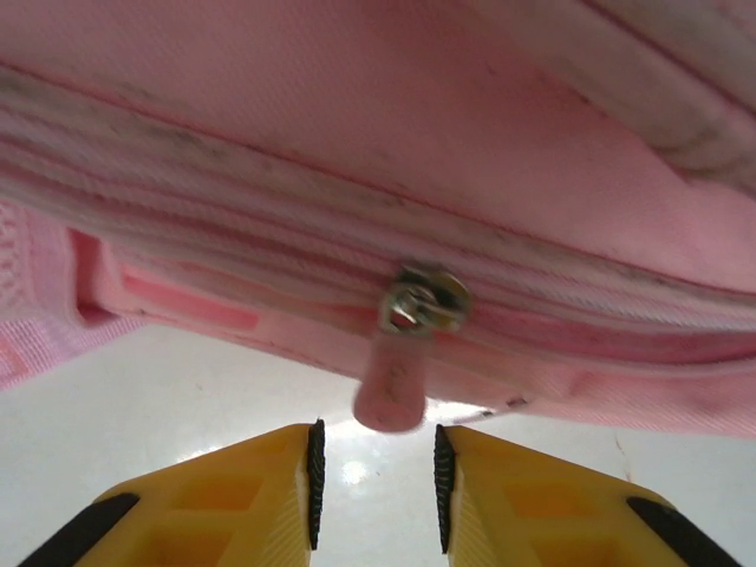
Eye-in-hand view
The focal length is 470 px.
Q: how far left or right do the fingers have to go to be in line with the metal zipper slider at (423, 298)
A: Right: 0.010m
Q: To have my jaws aim straight at the metal zipper slider at (423, 298), which way in my camera view: up or down?
A: Up
Q: Say the depth of the metal zipper slider at (423, 298).
A: 0.110m
